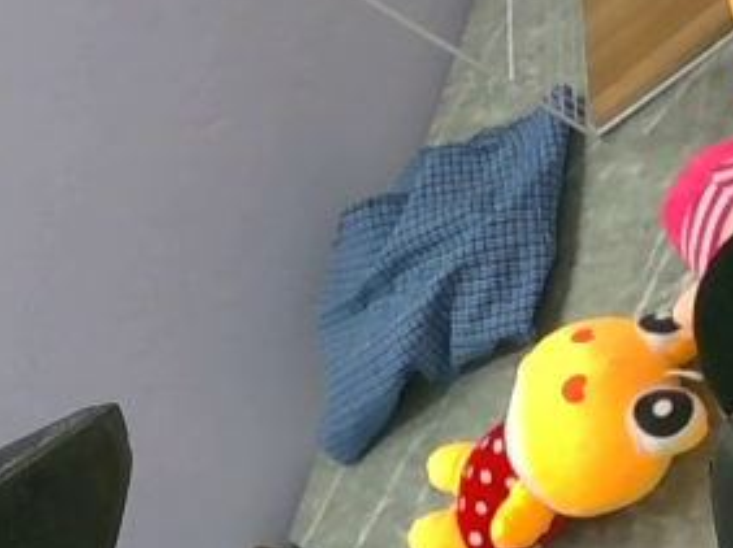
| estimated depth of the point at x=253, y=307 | 93 cm |
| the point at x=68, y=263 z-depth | 86 cm |
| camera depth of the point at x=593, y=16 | 76 cm |
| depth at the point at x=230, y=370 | 92 cm |
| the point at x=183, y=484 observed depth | 90 cm |
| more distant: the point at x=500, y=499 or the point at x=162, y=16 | The point at x=162, y=16 |
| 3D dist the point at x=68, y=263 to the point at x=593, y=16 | 46 cm |
